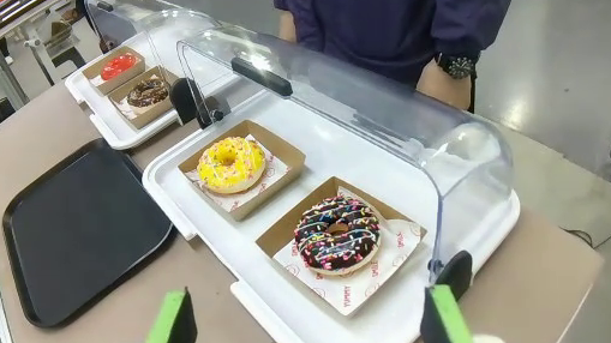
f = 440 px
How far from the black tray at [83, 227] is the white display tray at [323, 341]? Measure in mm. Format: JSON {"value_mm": 414}
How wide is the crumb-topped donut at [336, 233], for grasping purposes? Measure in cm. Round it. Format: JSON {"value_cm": 9}
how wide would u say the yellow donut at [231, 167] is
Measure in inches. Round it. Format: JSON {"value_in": 3}
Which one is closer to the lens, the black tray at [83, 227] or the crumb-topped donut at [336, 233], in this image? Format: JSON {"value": "crumb-topped donut"}
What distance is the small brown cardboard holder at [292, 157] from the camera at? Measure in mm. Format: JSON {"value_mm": 567}
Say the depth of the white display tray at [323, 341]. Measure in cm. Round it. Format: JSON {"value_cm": 41}
